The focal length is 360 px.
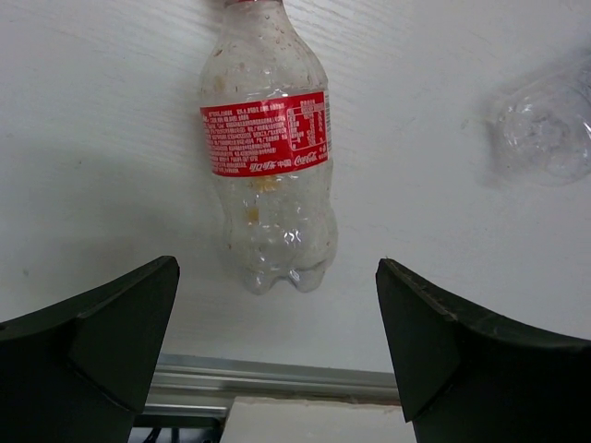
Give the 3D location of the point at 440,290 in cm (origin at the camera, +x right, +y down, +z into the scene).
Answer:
(4.4, 1.9, 10.5)

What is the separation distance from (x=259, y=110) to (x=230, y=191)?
0.041 metres

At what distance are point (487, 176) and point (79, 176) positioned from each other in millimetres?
260

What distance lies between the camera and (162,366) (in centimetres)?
25.1

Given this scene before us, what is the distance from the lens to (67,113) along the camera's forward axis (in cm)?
18.0

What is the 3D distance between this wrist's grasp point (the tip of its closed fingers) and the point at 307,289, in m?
0.045

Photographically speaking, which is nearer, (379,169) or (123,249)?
(123,249)

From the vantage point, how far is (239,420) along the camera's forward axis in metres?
0.271

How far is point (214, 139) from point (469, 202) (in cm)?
19.2

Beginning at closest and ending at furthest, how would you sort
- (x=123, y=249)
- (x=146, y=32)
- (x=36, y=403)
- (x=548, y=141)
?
(x=36, y=403) < (x=146, y=32) < (x=123, y=249) < (x=548, y=141)

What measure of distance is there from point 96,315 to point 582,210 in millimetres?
350

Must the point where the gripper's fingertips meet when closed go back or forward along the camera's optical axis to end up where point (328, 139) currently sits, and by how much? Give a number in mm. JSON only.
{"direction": "forward", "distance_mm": 19}

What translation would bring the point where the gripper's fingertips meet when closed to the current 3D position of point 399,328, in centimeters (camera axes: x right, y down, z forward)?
(4.2, 1.7, -3.0)

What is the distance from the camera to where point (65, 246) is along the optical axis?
0.202 meters

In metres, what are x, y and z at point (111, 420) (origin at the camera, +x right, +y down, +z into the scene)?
(-0.048, 0.053, 0.098)

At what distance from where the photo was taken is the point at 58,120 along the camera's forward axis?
180 mm

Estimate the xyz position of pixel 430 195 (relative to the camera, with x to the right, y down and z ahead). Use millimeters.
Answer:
(98, -21, 249)

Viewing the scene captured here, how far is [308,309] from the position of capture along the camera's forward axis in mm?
258

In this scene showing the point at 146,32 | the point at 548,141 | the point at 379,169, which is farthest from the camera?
the point at 548,141

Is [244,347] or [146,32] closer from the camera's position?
[146,32]

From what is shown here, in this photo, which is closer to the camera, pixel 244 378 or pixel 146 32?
pixel 146 32

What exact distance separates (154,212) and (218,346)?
105 mm

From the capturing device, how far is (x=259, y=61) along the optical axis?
14.7 cm

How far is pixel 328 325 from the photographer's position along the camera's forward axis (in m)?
0.267

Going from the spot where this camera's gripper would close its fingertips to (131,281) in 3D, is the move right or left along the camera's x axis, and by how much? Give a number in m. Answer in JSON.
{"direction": "left", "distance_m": 0.044}

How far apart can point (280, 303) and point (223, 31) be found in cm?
16.8

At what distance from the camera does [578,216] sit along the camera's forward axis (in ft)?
0.954
